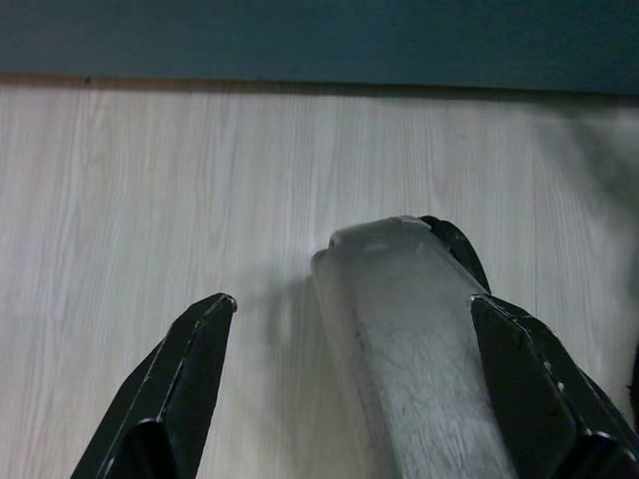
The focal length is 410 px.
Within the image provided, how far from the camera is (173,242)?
1.509 ft

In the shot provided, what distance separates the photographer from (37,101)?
1.599 feet

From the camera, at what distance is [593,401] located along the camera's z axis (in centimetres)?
7.0

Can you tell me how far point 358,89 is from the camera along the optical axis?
18.99 inches

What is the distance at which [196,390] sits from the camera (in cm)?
8.1

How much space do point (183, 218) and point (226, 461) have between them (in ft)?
0.87

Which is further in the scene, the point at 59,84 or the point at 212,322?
the point at 59,84

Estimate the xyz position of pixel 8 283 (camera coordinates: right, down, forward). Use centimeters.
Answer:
(-35.5, 5.1, 45.7)

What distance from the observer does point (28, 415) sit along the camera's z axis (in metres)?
0.43

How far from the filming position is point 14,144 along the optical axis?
1.576ft

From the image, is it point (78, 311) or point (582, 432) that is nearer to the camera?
point (582, 432)

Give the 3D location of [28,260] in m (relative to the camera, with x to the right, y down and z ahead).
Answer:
(-0.335, 0.025, 0.460)

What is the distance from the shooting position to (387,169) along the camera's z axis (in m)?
0.47

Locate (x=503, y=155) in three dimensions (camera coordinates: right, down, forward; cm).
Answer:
(20.9, -9.7, 46.9)

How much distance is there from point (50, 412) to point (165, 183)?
0.28 metres

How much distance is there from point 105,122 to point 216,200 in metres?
0.17

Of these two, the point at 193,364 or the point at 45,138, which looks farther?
the point at 45,138

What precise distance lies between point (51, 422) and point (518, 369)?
50.9 centimetres

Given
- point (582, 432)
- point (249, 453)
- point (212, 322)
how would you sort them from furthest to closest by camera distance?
point (249, 453), point (212, 322), point (582, 432)

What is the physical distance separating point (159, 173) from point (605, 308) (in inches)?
20.67

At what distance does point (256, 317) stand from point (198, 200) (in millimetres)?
150

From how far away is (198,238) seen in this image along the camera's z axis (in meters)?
0.46

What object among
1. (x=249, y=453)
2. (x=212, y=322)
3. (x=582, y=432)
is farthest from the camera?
(x=249, y=453)
